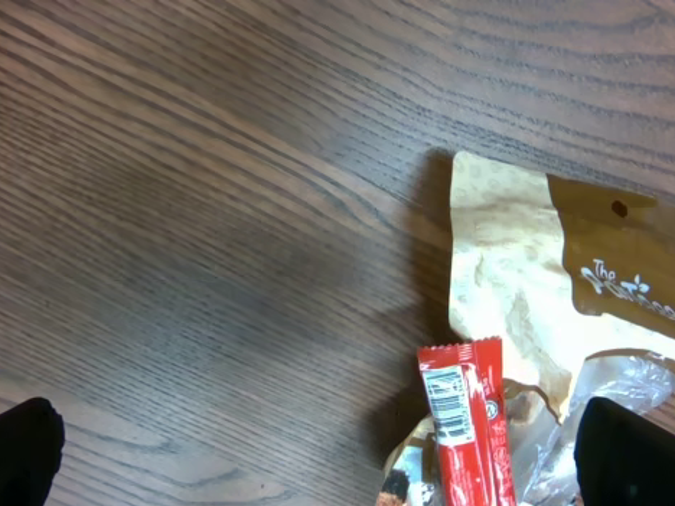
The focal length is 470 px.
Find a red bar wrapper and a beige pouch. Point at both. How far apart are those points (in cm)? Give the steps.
Red bar wrapper: at (459, 366), depth ≈ 18.8 cm
Beige pouch: at (593, 273), depth ≈ 18.6 cm
Gap in the image plane ≈ 6.6 cm
Depth gap = 18.8 - 18.6 = 0.2 cm
Distance = √(gap in the image plane² + depth gap²) = √(6.6² + 0.2²) = 6.6 cm
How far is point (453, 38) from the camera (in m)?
0.202
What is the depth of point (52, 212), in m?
0.213
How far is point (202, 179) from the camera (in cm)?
21.2
